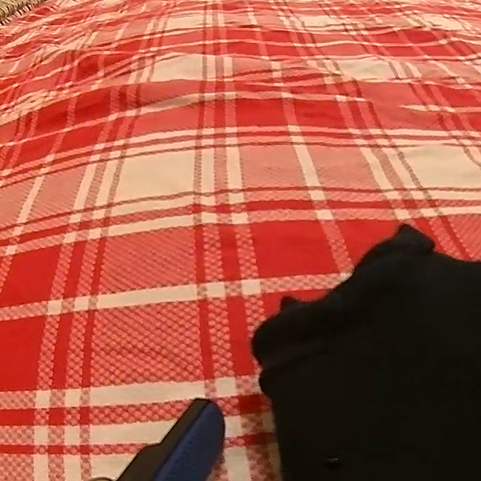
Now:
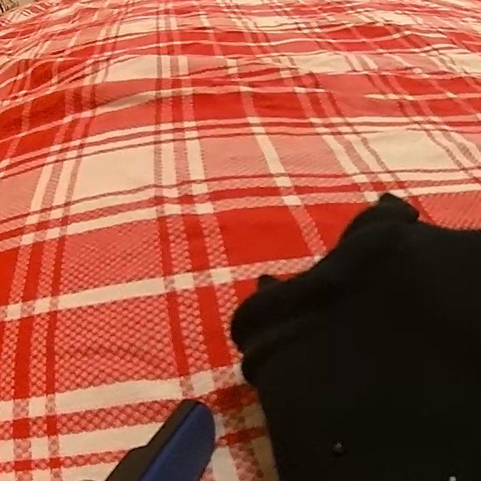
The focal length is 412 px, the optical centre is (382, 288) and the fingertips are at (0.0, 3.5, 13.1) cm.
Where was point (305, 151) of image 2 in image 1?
[341, 164]
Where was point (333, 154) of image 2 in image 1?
[368, 168]
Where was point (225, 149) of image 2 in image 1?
[263, 158]
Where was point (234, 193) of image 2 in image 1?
[268, 204]
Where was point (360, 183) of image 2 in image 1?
[392, 200]
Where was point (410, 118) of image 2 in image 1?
[449, 133]
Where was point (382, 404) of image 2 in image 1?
[385, 426]
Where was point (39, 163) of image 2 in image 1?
[83, 161]
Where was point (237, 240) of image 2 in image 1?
[268, 253]
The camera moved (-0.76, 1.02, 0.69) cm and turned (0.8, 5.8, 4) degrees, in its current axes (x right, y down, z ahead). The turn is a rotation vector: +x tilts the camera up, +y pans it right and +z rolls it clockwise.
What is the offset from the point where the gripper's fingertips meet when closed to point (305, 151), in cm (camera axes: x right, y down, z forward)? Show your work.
Same point in image 1: (341, 164)
Lens distortion: too large to triangulate
Depth ~ 20.6 cm
Right of the camera ~ -4.1 cm
Down from the camera ~ -7.2 cm
From the fingertips = (right, down, depth) - fingertips = (-4.1, -7.2, 20.6) - (0.0, 3.5, 13.1) = (-4.1, -10.7, 7.5) cm
Between the fingers? no
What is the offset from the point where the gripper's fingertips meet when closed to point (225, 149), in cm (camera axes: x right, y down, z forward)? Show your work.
Same point in image 1: (263, 158)
Lens distortion: too large to triangulate
Depth ~ 19.3 cm
Right of the camera ~ -8.1 cm
Down from the camera ~ -7.2 cm
From the fingertips = (right, down, depth) - fingertips = (-8.1, -7.2, 19.3) - (0.0, 3.5, 13.1) = (-8.1, -10.7, 6.2) cm
Between the fingers? no
